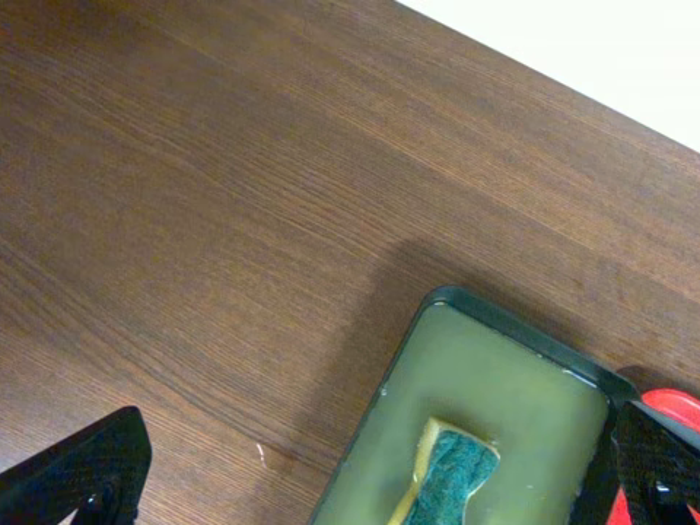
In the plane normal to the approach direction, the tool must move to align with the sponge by 5.1 centimetres right and 19.9 centimetres down.
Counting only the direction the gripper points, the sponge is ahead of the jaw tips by 16.8 centimetres.
